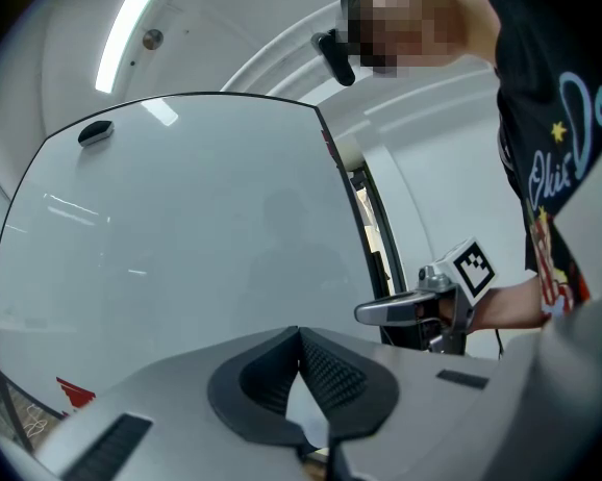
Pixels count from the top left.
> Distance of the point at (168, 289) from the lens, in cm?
Roughly 19.5 cm from the viewpoint.
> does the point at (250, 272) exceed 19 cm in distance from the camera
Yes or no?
yes
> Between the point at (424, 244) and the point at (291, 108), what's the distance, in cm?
Best guess: 65.5 cm.
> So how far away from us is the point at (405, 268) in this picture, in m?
Approximately 0.502 m.
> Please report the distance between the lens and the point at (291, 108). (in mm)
The point at (291, 108) sits about 447 mm away.
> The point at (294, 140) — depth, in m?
Estimated at 0.390 m.
